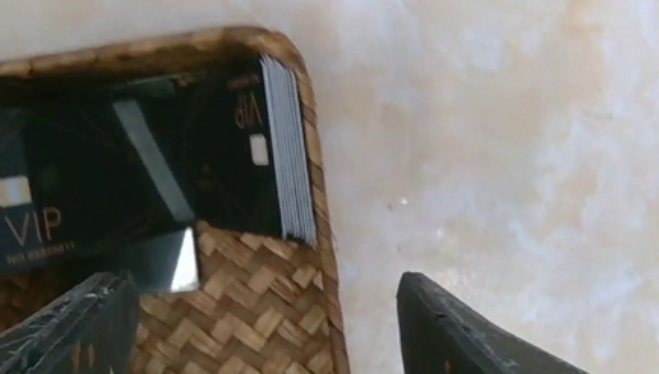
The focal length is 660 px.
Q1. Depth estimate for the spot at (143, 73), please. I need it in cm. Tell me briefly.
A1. The camera is separated from the spot at (143, 73) by 21 centimetres.

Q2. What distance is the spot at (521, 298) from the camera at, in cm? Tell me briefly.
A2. The distance from the camera to the spot at (521, 298) is 28 centimetres.

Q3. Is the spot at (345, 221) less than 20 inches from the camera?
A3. yes

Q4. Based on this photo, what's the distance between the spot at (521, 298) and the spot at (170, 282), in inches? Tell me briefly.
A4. Measured point to point, the spot at (521, 298) and the spot at (170, 282) are 6 inches apart.

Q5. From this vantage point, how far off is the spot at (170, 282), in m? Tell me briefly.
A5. The depth of the spot at (170, 282) is 0.27 metres.

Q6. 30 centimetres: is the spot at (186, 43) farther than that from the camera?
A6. no

